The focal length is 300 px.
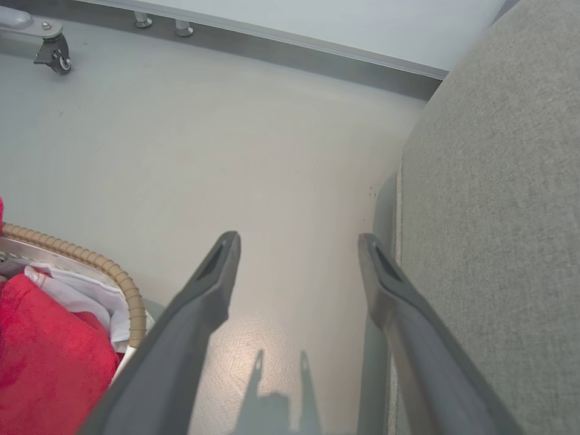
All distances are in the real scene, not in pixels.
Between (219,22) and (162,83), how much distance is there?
156 mm

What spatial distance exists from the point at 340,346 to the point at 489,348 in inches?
9.40

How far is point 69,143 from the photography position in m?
0.473

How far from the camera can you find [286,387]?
0.341m

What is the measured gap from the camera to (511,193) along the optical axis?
0.167 m

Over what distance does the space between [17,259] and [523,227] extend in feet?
1.269

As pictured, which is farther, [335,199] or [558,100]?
[335,199]

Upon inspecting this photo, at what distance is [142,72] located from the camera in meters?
0.566

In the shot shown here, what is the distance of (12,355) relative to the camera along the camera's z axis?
0.224 meters

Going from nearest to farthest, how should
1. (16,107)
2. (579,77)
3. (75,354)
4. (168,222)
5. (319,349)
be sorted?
(579,77) → (75,354) → (319,349) → (168,222) → (16,107)

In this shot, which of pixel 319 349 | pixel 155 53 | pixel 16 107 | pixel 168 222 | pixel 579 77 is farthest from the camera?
pixel 155 53

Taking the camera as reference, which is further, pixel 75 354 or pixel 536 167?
pixel 75 354

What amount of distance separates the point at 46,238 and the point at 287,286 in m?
0.265

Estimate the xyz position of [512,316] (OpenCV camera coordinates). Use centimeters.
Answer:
(11.0, 4.9, 14.4)

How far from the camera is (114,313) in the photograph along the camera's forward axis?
0.261 m

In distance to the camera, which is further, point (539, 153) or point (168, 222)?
point (168, 222)

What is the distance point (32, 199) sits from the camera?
422mm

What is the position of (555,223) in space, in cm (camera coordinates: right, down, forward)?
(12.6, 0.3, 13.8)

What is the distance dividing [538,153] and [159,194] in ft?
1.435

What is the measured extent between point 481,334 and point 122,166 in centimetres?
49.7

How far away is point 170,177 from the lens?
0.459 m

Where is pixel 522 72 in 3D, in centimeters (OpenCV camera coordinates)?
(15.3, -9.6, 19.0)

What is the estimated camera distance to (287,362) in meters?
0.354
